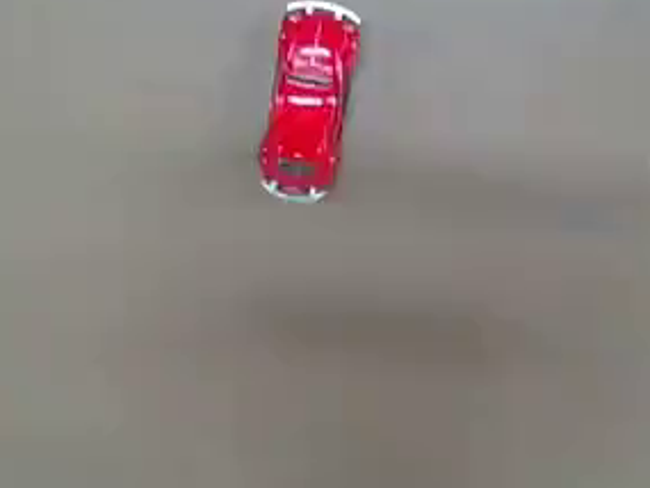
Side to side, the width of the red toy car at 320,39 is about 0.041 metres.
